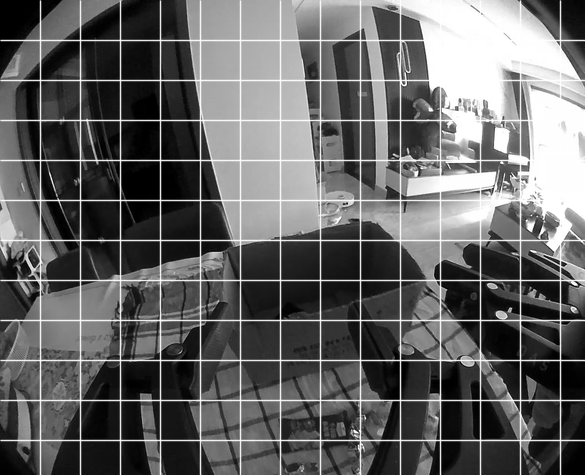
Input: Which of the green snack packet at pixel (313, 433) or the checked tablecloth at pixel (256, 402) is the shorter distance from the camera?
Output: The green snack packet.
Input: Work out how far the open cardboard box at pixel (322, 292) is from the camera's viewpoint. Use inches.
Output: 15.5 in.
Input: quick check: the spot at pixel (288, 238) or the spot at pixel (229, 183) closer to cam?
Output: The spot at pixel (288, 238).
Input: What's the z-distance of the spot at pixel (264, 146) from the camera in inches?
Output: 46.0 in.
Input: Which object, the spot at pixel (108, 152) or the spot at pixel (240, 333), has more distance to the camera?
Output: The spot at pixel (108, 152).
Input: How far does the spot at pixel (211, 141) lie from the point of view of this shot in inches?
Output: 42.4 in.
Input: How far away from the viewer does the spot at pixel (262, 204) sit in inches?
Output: 53.5 in.
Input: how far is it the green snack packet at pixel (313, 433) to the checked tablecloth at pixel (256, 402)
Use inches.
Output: 3.7 in.
